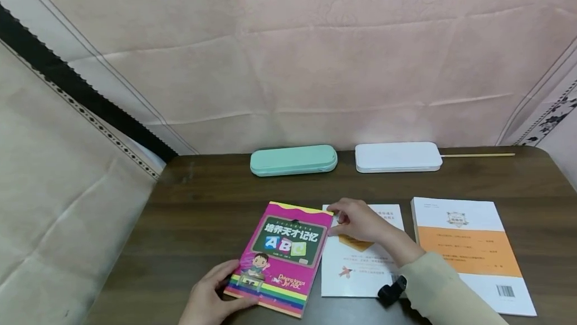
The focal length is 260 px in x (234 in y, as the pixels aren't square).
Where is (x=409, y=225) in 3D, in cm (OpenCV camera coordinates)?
(25.6, 14.9, 53.4)

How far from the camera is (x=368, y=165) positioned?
63.6 centimetres

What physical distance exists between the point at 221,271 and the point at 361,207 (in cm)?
28.6

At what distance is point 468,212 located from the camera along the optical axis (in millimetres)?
518

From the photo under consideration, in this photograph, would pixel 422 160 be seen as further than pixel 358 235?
Yes

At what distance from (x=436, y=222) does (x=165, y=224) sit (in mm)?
594

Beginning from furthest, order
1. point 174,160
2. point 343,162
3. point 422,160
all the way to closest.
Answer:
point 174,160 > point 343,162 > point 422,160

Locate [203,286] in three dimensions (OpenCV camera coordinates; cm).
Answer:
(-14.1, 22.9, 45.1)

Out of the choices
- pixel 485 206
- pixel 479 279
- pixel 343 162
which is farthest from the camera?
pixel 343 162

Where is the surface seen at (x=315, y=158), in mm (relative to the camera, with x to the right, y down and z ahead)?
(66, -10, 639)

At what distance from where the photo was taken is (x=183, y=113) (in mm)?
623

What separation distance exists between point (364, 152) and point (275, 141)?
0.231 metres

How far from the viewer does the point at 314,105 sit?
1.912 feet

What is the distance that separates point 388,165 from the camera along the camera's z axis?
2.056 ft

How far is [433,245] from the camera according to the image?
48.2cm

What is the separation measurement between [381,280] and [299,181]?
308 mm

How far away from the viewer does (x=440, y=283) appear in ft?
1.183

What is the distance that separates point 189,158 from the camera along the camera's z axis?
794mm

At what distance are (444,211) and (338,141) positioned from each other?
0.305 meters

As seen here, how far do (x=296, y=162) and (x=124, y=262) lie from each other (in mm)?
437

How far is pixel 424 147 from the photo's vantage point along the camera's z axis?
63.6 cm

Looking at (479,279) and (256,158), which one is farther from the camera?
(256,158)

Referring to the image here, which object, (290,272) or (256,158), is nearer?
(290,272)
